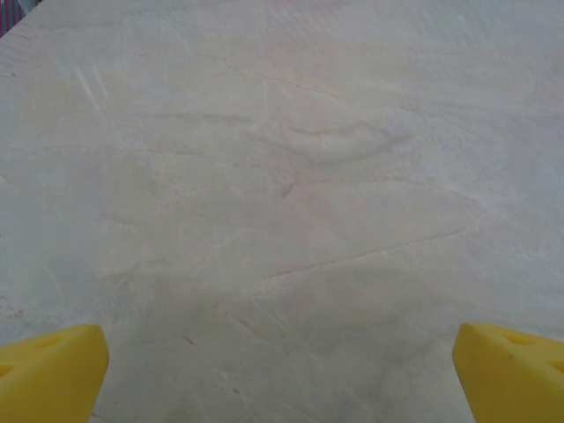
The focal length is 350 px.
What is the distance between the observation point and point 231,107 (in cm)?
23.0

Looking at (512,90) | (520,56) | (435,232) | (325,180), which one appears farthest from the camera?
(520,56)

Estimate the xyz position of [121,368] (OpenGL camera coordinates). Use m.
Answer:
(-0.061, -0.061, -0.134)

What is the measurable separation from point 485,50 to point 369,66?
0.10 metres

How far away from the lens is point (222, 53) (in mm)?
270

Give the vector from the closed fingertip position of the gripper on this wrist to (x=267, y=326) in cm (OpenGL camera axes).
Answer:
(-0.5, -1.2, -5.0)

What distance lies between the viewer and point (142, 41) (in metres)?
0.28

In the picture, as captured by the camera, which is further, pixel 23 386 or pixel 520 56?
pixel 520 56

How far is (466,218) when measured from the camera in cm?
17.3

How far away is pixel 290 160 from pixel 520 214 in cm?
12.2

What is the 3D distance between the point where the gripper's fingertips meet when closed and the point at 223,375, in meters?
0.05

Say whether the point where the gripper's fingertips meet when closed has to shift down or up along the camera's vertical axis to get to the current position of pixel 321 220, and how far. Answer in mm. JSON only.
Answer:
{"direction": "up", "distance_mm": 31}

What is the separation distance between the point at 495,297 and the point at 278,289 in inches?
3.70

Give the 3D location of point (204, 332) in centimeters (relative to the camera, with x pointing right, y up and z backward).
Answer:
(-3.0, -4.9, -14.2)

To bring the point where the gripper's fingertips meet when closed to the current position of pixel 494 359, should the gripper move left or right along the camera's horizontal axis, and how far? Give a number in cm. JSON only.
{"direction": "right", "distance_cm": 4.9}

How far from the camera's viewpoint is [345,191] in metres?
0.18

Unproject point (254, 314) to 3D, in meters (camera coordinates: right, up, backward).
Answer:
(-0.010, -0.043, -0.146)

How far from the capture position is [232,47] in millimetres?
276

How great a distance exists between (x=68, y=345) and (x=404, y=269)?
0.13 meters

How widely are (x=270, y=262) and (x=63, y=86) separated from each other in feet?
0.69

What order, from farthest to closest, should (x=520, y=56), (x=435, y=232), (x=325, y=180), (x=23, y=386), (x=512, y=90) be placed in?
(x=520, y=56), (x=512, y=90), (x=325, y=180), (x=435, y=232), (x=23, y=386)

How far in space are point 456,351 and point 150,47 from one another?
29.5 cm

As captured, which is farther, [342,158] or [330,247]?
[342,158]

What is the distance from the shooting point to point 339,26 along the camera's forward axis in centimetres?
29.2

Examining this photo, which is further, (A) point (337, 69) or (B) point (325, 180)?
(A) point (337, 69)

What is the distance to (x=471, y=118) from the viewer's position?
21.8 cm

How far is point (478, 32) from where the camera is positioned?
11.12 inches
